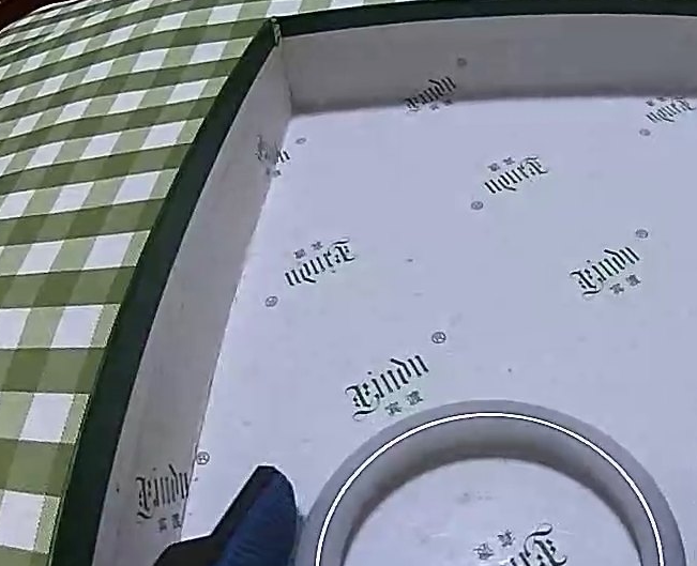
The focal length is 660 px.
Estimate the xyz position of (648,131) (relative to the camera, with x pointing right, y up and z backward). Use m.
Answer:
(0.087, 0.047, -0.179)

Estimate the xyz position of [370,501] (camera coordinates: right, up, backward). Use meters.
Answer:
(0.003, -0.042, -0.122)

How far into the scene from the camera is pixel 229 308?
0.165 metres

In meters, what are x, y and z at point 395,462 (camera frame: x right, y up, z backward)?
(0.008, -0.034, -0.124)

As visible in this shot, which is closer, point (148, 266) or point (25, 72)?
point (148, 266)

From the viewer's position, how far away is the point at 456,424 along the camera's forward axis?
125 mm

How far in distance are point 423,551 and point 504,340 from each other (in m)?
0.051

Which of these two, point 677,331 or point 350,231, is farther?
point 350,231

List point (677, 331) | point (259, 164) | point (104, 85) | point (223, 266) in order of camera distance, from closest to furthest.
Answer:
1. point (677, 331)
2. point (223, 266)
3. point (259, 164)
4. point (104, 85)

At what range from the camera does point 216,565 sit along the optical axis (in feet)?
0.291

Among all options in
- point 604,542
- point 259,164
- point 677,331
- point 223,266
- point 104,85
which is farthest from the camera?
point 104,85

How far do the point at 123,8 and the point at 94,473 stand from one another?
28.8 cm

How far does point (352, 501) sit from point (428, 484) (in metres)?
0.015

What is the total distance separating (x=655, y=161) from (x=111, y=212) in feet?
0.554

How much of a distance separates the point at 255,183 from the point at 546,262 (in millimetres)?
84

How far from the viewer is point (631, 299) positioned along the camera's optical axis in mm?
142

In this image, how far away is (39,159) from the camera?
0.798ft

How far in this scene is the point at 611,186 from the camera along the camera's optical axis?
0.166 m

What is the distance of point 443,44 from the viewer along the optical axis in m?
0.194

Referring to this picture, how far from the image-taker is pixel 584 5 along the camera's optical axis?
179mm

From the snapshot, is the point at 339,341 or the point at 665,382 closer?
the point at 665,382

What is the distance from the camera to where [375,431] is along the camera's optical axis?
134 millimetres

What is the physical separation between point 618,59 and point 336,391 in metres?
0.134
